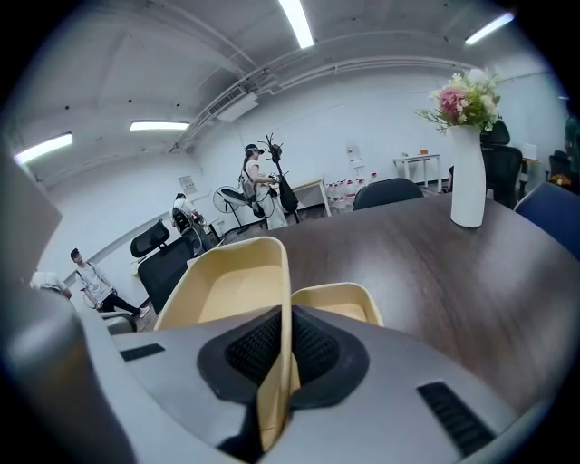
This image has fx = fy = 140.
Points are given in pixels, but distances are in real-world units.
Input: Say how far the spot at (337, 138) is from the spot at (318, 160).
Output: About 0.62 metres, straight-line.
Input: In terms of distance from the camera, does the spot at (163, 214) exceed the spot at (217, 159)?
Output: no
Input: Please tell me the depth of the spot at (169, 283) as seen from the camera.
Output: Around 0.73 metres.
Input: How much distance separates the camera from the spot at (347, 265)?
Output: I'd say 0.27 metres.
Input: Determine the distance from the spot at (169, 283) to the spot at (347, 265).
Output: Roughly 1.08 metres.
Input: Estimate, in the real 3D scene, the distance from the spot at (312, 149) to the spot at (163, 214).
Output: I'd say 3.72 metres.
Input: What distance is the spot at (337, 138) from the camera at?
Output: 2.37 metres.
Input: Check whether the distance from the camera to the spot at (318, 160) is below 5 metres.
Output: yes
